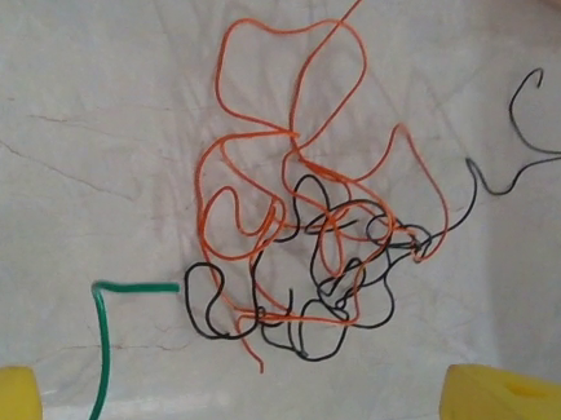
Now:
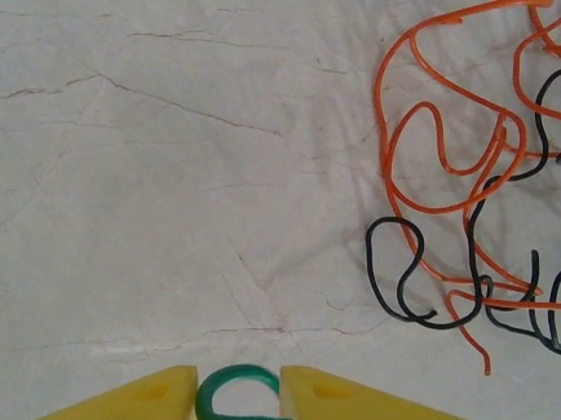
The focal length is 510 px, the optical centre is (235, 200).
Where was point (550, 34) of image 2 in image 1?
[301, 151]
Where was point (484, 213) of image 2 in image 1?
[261, 263]
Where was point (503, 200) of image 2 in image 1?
[273, 256]
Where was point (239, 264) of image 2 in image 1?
[92, 294]
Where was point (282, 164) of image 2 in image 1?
[130, 221]
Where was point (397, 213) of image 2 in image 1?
[207, 260]
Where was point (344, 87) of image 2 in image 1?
[176, 170]
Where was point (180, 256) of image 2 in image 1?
[46, 286]
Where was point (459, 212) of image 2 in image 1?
[246, 260]
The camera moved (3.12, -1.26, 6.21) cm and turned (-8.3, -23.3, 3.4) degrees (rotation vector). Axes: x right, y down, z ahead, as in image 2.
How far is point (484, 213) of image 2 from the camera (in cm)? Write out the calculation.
Match in image 1: (261, 263)
Lens distortion: small
Without the rotation = (261, 263) rotated by (8.3, 23.3, -3.4) degrees = (487, 182)
Parallax in y = 182 - 213 = -31 px
Pixels from centre = 182 - 200 = -18 px
Depth = (focal length × move down - pixels from centre × move ahead) / parallax = (510 × (-1.26) - (-18) × 6.21) / (-31) = (-642.6 - (-111.78)) / (-31) = -530.82 / (-31) = 17.1 cm
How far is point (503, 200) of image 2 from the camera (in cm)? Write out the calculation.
Match in image 1: (273, 256)
Lens distortion: small
Without the rotation = (273, 256) rotated by (8.3, 23.3, -3.4) degrees = (502, 174)
Parallax in y = 174 - 200 = -26 px
Pixels from centre = 174 - 200 = -26 px
Depth = (focal length × move down - pixels from centre × move ahead) / parallax = (510 × (-1.26) - (-26) × 6.21) / (-26) = (-642.6 - (-161.46)) / (-26) = -481.14 / (-26) = 18.5 cm
